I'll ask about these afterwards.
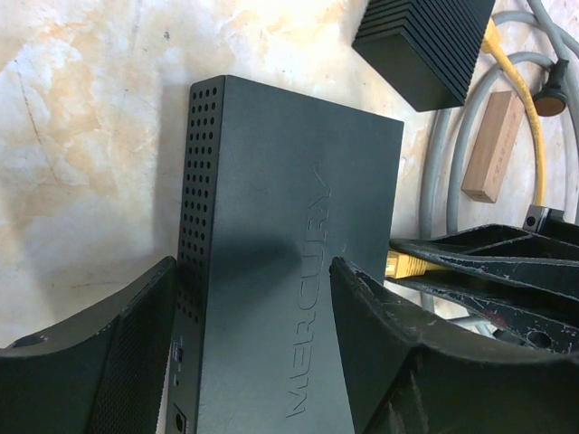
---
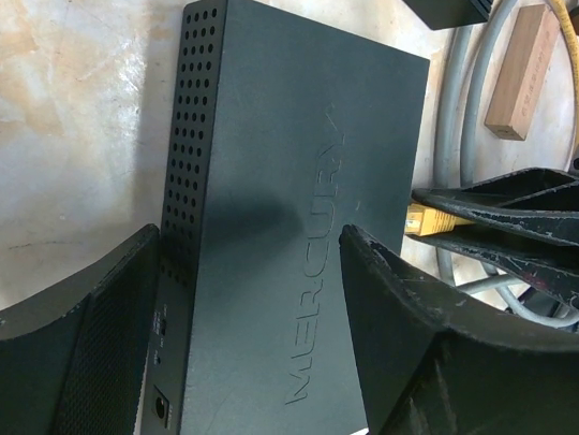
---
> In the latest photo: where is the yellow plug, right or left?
Right
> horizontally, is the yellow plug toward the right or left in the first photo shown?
Right
